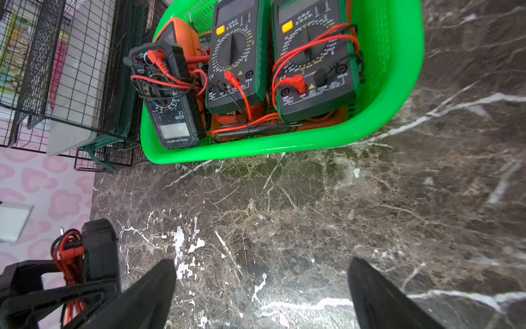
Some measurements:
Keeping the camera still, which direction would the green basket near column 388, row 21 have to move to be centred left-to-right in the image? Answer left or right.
left
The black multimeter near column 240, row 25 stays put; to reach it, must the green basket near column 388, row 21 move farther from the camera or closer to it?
farther
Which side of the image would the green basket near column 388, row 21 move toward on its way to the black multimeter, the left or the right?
left
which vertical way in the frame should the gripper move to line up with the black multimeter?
up
